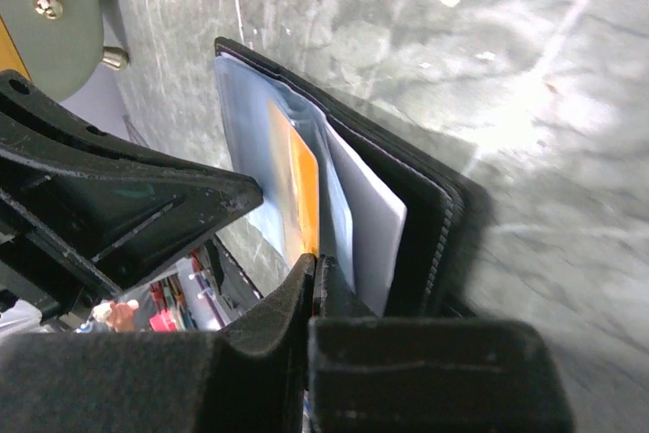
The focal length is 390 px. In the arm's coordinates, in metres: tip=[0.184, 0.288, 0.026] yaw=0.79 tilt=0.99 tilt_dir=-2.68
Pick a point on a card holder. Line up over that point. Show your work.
Card holder: pixel (419, 178)
Where the gripper would land: (360, 245)
Offset right in the picture ≈ 0.033 m
Offset up in the picture ≈ 0.048 m
Picture right, in the arm's axes = (cos(yaw), sin(yaw)) = (cos(0.79), sin(0.79)) = (0.704, 0.710)
Picture up, in the arm's axes = (-sin(yaw), cos(yaw)) = (-0.710, 0.704)
Move = offset right × picture right + offset up × picture up = 0.033 × (0.704, 0.710) + 0.048 × (-0.710, 0.704) = (-0.011, 0.057) m
New position = tip + move = (0.184, 0.288) + (-0.011, 0.057) = (0.173, 0.345) m
Length of the move = √((-0.011)² + 0.057²) = 0.058 m
Lined up to begin with (within 0.02 m)? 0.058 ≥ 0.02, so no
